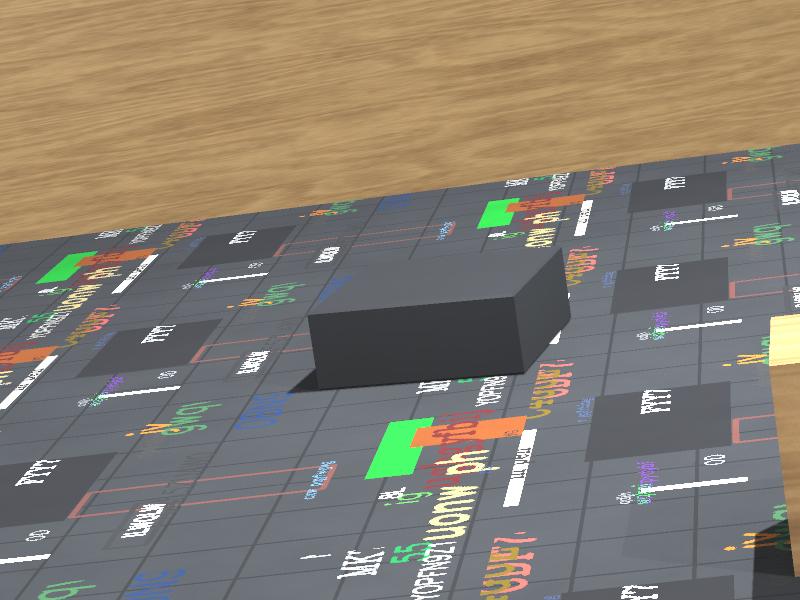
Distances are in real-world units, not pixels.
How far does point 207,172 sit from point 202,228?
1.923 meters

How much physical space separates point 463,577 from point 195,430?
0.673 ft

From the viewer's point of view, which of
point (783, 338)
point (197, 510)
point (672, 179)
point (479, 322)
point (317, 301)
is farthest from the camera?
point (672, 179)

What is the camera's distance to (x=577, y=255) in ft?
3.401

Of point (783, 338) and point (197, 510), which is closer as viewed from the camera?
point (783, 338)

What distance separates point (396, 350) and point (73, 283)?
0.298 metres

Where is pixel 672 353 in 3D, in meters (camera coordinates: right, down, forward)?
(0.084, 0.016, 0.859)

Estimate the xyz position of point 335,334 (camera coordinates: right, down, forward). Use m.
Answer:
(-0.020, 0.011, 0.873)

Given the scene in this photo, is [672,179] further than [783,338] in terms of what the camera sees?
Yes

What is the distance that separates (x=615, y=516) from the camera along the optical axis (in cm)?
69.5

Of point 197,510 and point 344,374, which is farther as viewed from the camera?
point 344,374

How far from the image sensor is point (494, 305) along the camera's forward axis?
0.858 meters

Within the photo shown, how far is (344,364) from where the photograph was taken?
87.5 centimetres

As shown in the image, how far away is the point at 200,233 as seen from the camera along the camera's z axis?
47.71 inches

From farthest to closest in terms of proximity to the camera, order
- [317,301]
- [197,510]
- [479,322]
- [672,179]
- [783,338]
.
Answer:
[672,179]
[317,301]
[479,322]
[197,510]
[783,338]

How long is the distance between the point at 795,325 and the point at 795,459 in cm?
4.3

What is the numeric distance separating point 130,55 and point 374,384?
2263 mm

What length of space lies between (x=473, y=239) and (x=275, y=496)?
1.159ft

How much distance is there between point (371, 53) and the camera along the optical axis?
124.52 inches

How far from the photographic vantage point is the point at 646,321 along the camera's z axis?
2.982ft

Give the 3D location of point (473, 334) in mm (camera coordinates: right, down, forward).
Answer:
(23, 11, 862)

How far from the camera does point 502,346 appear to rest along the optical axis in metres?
0.860

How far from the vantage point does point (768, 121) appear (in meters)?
3.290
